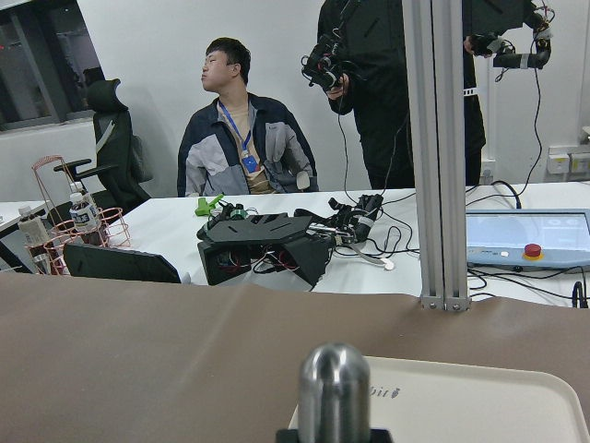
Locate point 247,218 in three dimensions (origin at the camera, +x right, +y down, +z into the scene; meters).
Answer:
(-0.120, -0.005, 1.057)

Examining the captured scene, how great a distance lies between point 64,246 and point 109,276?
0.542ft

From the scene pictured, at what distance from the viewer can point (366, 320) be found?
2.145 feet

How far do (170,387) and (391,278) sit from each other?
51.4 centimetres

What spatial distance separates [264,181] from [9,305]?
1137mm

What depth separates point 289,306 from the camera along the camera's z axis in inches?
28.49

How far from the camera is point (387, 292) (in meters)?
0.89

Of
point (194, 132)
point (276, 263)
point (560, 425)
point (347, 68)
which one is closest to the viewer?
point (560, 425)

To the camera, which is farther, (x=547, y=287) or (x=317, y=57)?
(x=317, y=57)

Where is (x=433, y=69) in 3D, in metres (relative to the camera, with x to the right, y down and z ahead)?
(0.159, -0.174, 0.493)

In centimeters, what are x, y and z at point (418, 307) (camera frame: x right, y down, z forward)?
(18.7, 13.3, 65.0)

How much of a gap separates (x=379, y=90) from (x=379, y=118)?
0.303ft

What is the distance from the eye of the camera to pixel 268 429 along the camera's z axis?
1.678ft

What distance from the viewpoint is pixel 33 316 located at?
2.821ft

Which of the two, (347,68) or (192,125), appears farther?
(192,125)

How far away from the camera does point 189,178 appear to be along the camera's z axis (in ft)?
6.64

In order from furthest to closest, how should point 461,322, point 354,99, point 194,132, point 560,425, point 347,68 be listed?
point 194,132, point 354,99, point 347,68, point 461,322, point 560,425

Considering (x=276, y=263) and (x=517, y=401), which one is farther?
(x=276, y=263)

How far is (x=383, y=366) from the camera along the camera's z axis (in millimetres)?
560

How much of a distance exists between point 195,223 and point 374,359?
970mm

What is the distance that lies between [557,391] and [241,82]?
1748mm

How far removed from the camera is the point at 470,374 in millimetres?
523

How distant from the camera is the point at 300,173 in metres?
2.07
